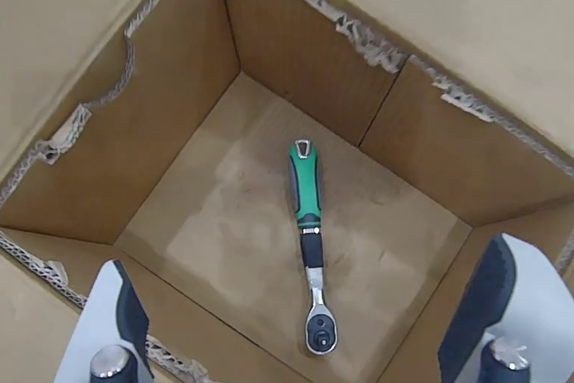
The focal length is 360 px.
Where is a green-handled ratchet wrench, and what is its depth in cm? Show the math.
Location: (306, 250)
Edge pixels: (303, 139), (323, 355)
Apparent span = √((323 - 303)² + (355 - 139)²) = 217 px
Actual span ≈ 19.7 cm
Depth = focal length · actual span / apparent span = 360 · 19.7 / 217 = 32.7 cm
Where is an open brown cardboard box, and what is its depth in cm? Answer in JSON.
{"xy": [299, 41], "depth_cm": 26.0}
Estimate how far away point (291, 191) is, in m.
0.339
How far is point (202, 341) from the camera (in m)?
0.254
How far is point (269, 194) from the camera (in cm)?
34.8
